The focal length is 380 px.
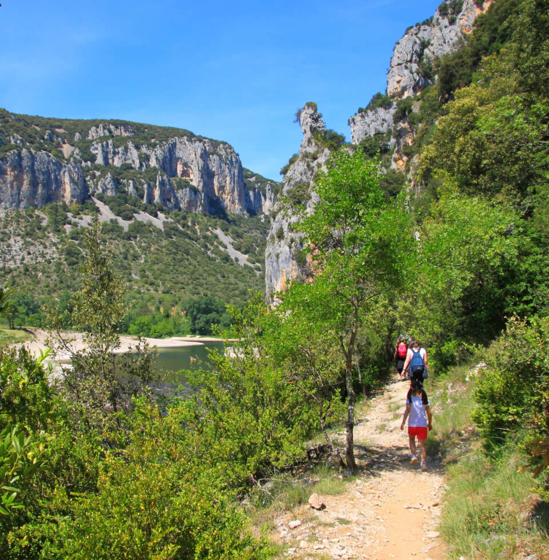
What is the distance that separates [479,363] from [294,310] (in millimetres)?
5082

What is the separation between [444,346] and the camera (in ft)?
43.8

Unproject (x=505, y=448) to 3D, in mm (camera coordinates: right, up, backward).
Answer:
(3086, -2252, -5098)

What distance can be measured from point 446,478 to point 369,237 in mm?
4179

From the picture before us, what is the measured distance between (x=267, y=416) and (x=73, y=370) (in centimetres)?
598

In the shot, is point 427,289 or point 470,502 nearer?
point 470,502

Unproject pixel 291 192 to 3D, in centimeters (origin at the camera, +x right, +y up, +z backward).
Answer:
(234, 1217, -5284)

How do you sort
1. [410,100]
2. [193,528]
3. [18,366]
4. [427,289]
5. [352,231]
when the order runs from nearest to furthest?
[193,528]
[18,366]
[352,231]
[427,289]
[410,100]

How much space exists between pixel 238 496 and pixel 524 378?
5.12 metres

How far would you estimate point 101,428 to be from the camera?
8711mm

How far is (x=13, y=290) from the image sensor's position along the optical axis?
8.54 ft

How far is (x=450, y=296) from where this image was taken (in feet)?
43.8

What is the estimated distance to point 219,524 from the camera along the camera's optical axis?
350 cm

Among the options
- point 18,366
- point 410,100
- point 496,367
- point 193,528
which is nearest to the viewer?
point 193,528

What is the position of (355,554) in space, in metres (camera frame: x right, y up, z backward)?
(0.96, -3.25, -4.50)

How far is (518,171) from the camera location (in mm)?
14164

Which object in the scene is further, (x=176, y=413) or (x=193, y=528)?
(x=176, y=413)

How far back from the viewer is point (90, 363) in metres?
9.88

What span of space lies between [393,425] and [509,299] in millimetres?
4850

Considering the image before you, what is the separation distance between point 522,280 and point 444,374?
3892 mm

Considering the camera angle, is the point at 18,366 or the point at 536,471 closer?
the point at 536,471

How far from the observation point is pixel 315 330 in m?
7.03

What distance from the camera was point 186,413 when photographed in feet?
18.7
